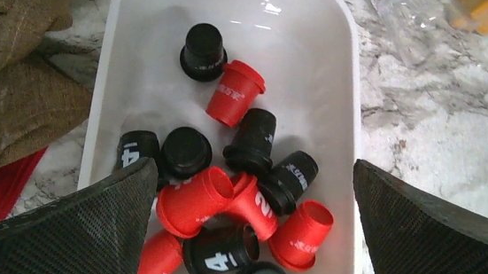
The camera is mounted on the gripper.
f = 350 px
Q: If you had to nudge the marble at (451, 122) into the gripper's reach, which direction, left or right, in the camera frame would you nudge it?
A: Left
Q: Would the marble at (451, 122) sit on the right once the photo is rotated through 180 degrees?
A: No
